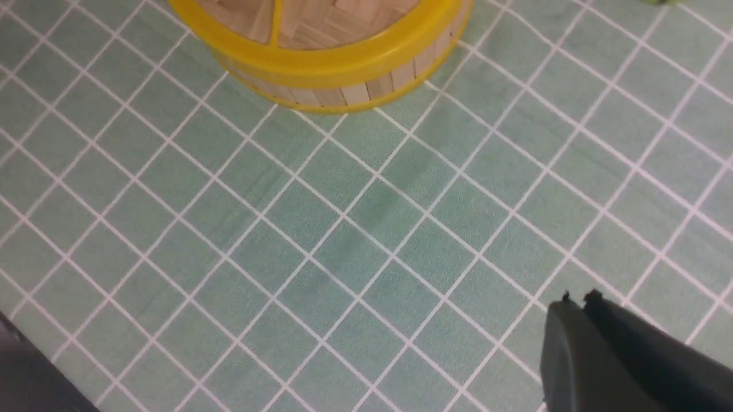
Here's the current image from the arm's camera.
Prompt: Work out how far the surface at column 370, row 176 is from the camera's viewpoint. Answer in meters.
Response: The surface at column 370, row 176 sits about 0.403 m away.

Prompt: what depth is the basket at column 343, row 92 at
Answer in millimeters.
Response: The depth is 370 mm.

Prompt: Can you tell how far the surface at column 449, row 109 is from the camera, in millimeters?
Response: Roughly 406 mm from the viewpoint.

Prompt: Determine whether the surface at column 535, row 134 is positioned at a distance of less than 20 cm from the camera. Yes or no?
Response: no

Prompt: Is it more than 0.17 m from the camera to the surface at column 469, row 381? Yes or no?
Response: yes

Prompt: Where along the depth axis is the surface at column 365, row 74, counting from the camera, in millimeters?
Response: It's roughly 353 mm from the lens.

